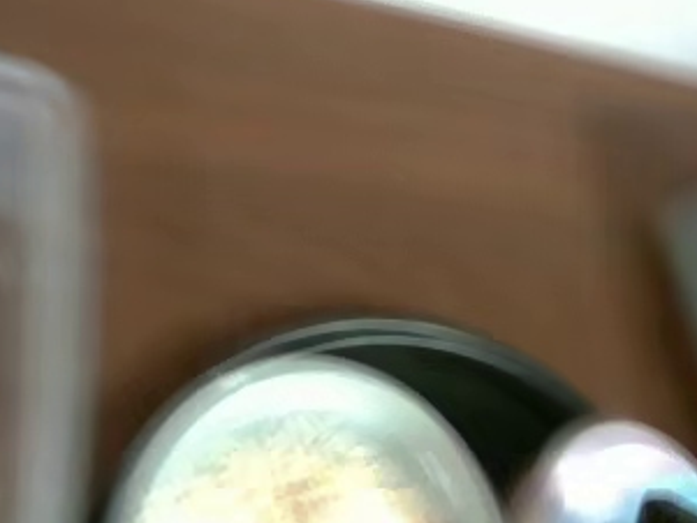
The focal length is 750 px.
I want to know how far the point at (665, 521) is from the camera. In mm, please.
The depth is 91 mm.
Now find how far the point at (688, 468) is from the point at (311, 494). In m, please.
They're about 0.19 m apart.
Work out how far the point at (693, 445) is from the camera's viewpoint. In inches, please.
19 in from the camera.
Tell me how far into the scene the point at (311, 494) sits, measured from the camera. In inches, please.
It's 13 in away.
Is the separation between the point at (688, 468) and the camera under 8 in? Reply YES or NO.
NO
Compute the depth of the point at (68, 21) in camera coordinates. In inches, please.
It's roughly 16 in from the lens.
